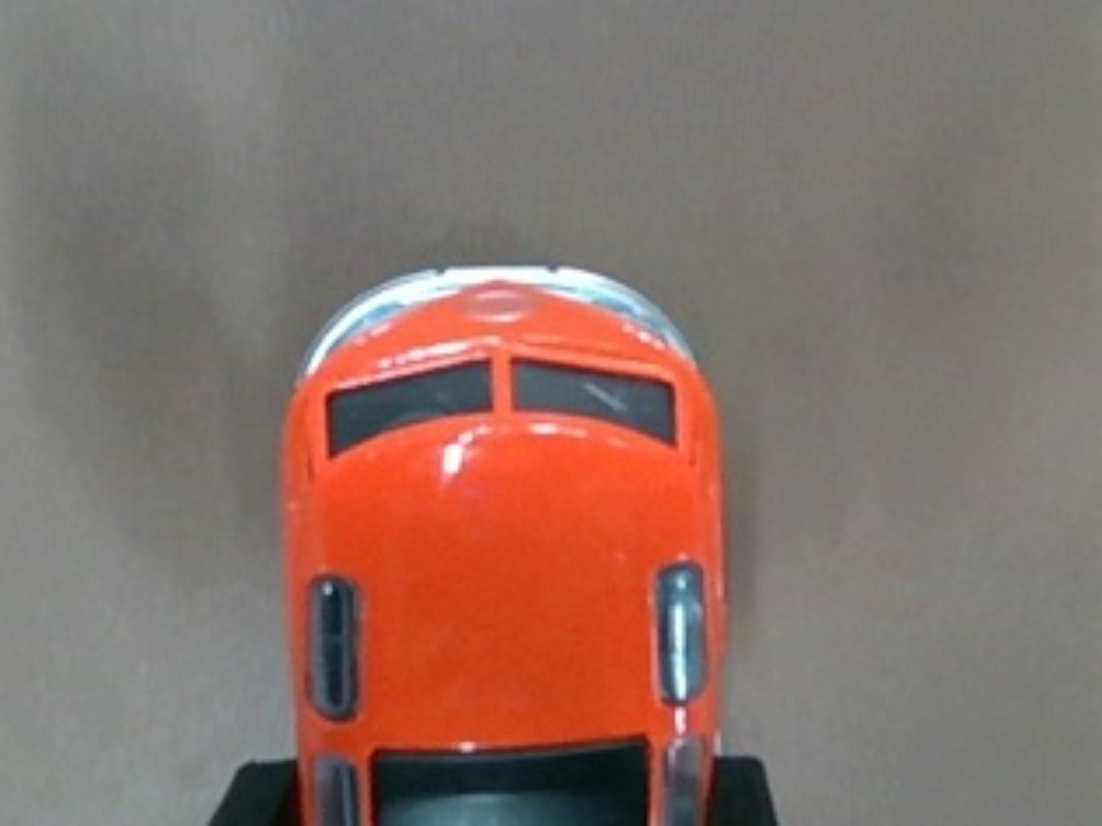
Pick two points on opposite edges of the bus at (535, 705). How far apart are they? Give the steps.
Real size: about 4.3 cm
Edge pixels: (295, 705), (718, 705)
Apparent size = 718 - 295 = 423 px
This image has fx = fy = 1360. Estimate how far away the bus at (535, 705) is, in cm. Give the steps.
Depth = focal length * real size / apparent size = 1360 * 4.3 / 423 = 13.8 cm
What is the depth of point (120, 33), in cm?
17.0
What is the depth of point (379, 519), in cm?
13.3
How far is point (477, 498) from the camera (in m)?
0.13
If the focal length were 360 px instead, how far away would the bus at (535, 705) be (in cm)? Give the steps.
Depth = focal length * real size / apparent size = 360 * 4.3 / 423 = 3.7 cm
